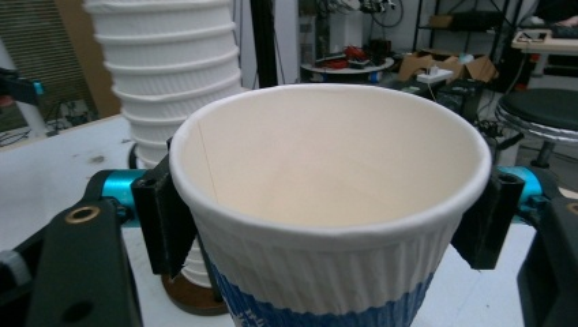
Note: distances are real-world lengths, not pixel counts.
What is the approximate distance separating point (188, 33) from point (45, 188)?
0.40 meters

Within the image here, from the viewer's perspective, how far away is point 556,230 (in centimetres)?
6.1

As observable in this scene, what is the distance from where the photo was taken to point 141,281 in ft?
0.87

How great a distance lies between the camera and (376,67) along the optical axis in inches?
115.09

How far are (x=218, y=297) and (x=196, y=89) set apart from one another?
0.16 m

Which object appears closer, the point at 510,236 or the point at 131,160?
the point at 131,160

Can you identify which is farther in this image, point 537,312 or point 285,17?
point 285,17

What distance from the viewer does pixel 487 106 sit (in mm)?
2065

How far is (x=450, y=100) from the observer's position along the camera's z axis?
1566 mm

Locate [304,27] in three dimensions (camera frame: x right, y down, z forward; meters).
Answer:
(0.157, -1.346, 2.942)

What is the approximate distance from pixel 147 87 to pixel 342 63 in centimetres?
302.8

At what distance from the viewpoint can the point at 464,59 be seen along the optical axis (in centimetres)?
227.9

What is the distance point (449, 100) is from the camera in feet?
5.15

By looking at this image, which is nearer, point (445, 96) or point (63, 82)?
point (445, 96)

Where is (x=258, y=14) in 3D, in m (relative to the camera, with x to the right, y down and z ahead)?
(-0.149, -0.728, 1.444)

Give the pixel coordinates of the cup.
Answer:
(327, 205)

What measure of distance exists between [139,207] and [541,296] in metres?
0.10

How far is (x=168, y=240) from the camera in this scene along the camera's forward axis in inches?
3.16
